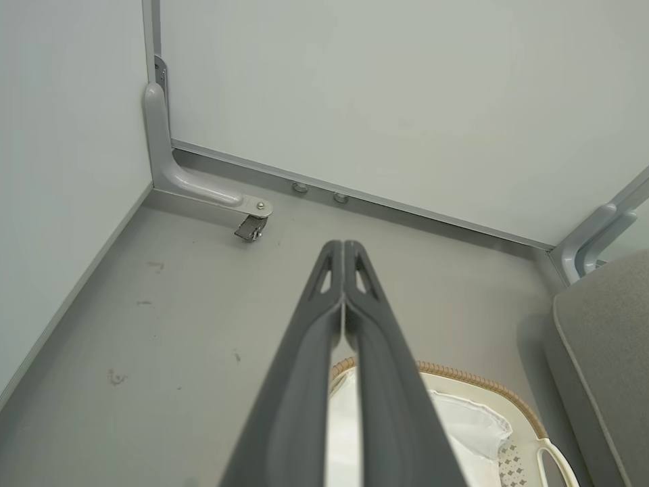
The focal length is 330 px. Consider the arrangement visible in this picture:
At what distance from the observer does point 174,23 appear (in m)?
0.496

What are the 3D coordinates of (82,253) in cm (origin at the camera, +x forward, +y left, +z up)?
(41.1, 30.1, -1.2)

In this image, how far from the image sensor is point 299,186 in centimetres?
77.4

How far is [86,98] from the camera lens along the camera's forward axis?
1.099ft

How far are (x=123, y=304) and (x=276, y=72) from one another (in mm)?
443

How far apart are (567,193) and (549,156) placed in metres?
0.121

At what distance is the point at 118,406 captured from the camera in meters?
0.422

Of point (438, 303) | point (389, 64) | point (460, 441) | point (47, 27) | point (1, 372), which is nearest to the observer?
point (47, 27)

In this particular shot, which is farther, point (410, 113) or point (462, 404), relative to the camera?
point (410, 113)

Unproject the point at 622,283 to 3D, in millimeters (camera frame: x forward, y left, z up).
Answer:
(481, -458, -62)

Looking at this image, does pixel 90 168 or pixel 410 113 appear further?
pixel 410 113

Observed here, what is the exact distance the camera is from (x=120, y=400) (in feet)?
1.399

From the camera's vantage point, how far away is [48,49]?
266 mm

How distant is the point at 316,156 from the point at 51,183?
0.440m

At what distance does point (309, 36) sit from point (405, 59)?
15.7 centimetres

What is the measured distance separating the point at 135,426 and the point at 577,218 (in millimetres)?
927

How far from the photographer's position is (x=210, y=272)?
582mm

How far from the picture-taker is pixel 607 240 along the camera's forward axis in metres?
0.761

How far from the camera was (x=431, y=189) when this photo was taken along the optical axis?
701 millimetres

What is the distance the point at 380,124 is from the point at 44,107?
48.6 cm

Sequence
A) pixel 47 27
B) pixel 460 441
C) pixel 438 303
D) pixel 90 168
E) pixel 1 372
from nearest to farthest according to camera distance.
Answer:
1. pixel 47 27
2. pixel 1 372
3. pixel 90 168
4. pixel 460 441
5. pixel 438 303

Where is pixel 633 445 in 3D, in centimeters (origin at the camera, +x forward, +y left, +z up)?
(41.1, -41.1, -27.0)

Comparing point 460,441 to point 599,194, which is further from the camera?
point 599,194
